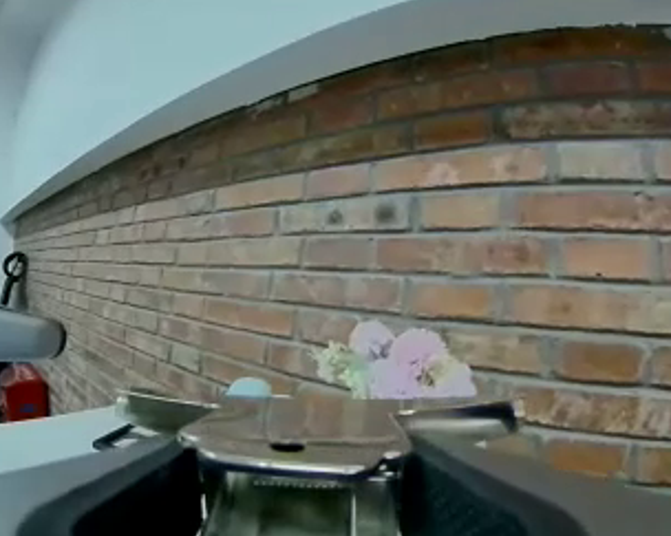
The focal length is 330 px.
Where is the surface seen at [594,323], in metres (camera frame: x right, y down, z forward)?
(0.296, 0.063, 0.331)

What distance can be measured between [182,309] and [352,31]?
2.056 ft

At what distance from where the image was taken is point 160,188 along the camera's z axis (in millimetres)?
784

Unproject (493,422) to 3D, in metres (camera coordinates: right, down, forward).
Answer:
(0.064, 0.062, 0.123)

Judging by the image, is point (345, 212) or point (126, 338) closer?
point (345, 212)

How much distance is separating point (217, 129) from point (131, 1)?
58.9 centimetres

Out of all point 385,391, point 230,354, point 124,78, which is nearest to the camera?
point 385,391

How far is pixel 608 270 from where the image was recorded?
328mm

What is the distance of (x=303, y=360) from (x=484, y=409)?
42.2cm

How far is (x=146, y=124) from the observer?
0.638 metres

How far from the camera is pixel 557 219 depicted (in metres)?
0.361

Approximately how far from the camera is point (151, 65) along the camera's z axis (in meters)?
0.596

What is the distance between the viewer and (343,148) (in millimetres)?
516

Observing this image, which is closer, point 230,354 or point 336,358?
point 336,358

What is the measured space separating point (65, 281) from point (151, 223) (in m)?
0.746

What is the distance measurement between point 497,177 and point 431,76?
0.612ft

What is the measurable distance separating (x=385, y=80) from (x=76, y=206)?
4.320ft

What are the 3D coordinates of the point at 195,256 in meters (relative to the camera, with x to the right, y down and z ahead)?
(-0.302, -0.023, 0.681)

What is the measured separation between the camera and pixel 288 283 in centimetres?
55.0

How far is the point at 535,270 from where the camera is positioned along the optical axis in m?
0.371

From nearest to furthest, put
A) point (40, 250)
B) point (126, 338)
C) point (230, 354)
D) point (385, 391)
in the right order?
1. point (385, 391)
2. point (230, 354)
3. point (126, 338)
4. point (40, 250)

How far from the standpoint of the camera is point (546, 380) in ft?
1.154

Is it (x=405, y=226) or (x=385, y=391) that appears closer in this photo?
(x=385, y=391)
